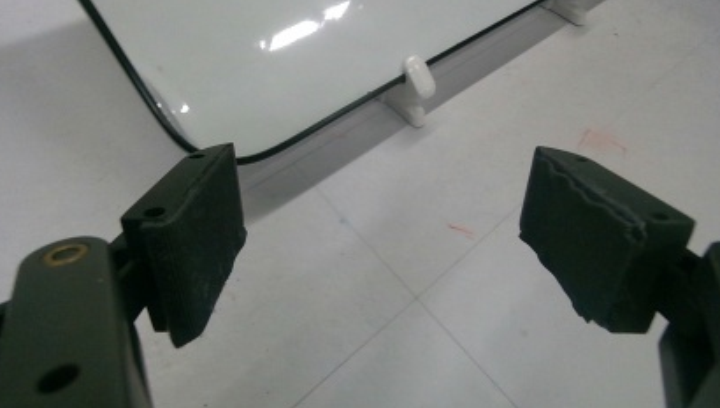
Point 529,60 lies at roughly 25.8 centimeters from the camera.
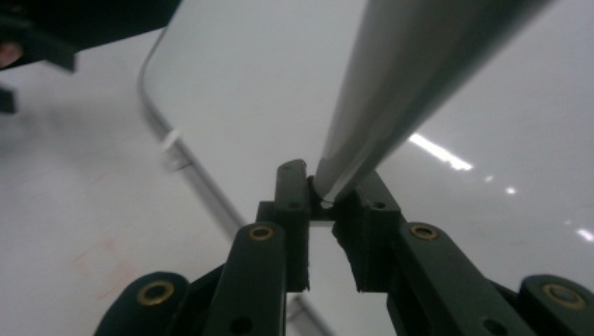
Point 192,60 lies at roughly 28.1 centimeters from the camera.
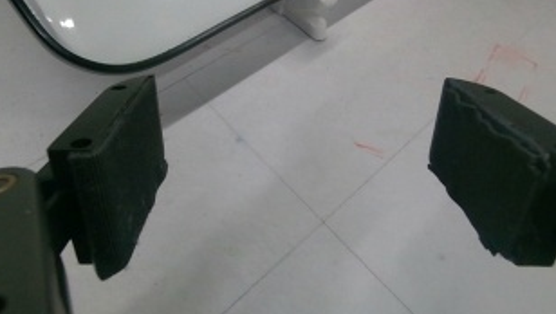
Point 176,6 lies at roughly 15.0 centimeters from the camera.
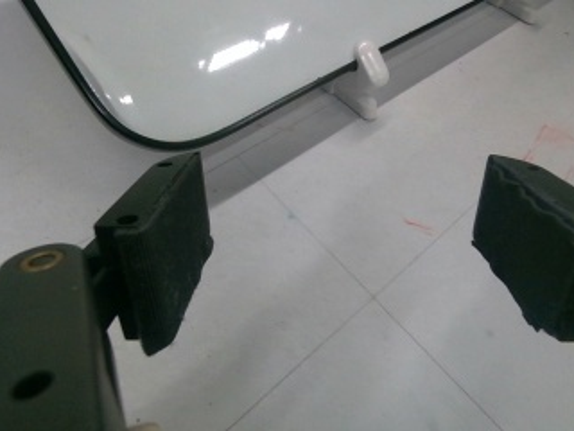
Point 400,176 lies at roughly 18.8 centimeters from the camera.
